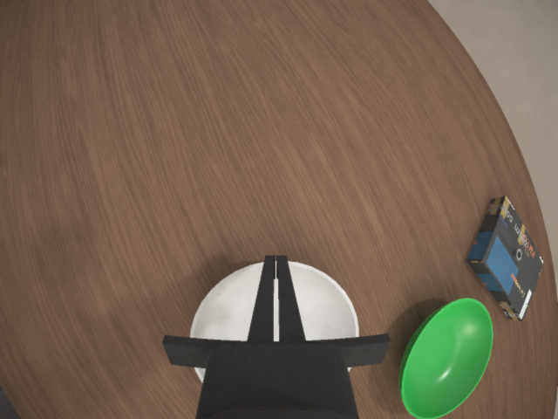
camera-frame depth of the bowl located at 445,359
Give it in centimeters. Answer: Approximately 27.2 cm.
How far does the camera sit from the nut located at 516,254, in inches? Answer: I'd say 10.9 in.
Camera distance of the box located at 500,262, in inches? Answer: About 10.9 in.
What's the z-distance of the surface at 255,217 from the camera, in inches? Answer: Estimated at 10.2 in.
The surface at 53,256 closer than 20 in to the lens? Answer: yes
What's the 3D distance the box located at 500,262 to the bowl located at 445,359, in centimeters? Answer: Roughly 14.7 cm in a straight line.
